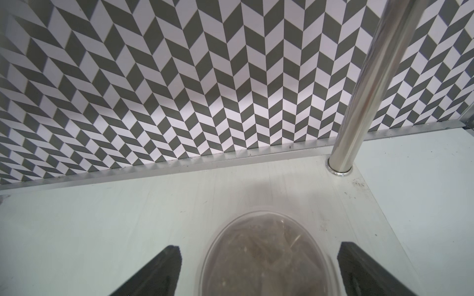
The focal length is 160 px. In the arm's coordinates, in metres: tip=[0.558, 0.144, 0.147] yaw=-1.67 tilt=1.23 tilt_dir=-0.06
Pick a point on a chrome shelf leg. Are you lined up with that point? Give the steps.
Chrome shelf leg: pixel (364, 84)
Spot straight below the gripper: (263, 273)
Error right in the image ≈ 0.090 m
Error up in the image ≈ 0.099 m
Image right, in the arm's axes = (cos(yaw), sin(yaw)) = (cos(-1.67), sin(-1.67)) = (-0.099, -0.995)
Image up, in the arm's axes = (-sin(yaw), cos(yaw)) = (0.995, -0.099)
Move = error right × image right + error up × image up = 0.090 × (-0.099, -0.995) + 0.099 × (0.995, -0.099) = (0.090, -0.099) m
Goal = tip + move = (0.558, 0.144) + (0.090, -0.099) = (0.648, 0.045) m
Length of the move = √(0.090² + (-0.099)²) = 0.134 m
Lined up (within 0.02 m)? 0.134 ≥ 0.02, so no
